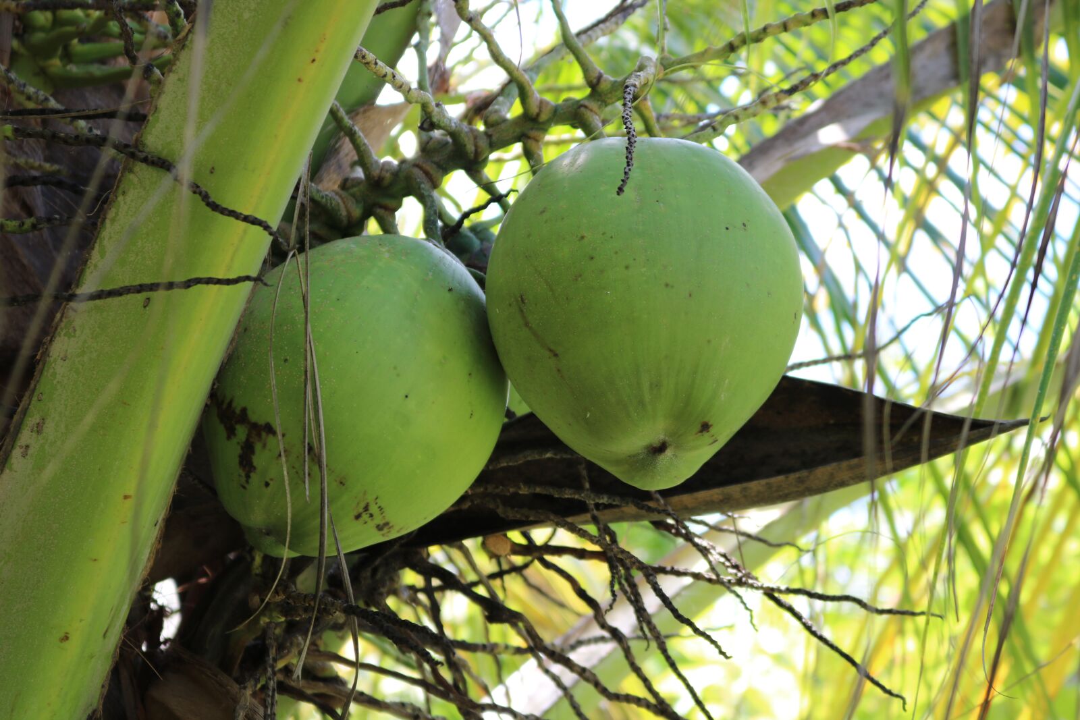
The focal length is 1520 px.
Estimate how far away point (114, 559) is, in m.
0.92
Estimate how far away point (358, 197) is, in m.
1.20
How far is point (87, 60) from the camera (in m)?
1.27
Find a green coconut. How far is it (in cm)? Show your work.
Pixel: (645, 303)
Edge pixels: (638, 142), (655, 488)
Size in the image = √((655 − 638)² + (488 − 142)²) = 346 px
Physical size ≈ 22.0 cm
Depth = focal length × physical size ÷ size in the image = 1520 × 22.0 ÷ 346 = 96.6 cm
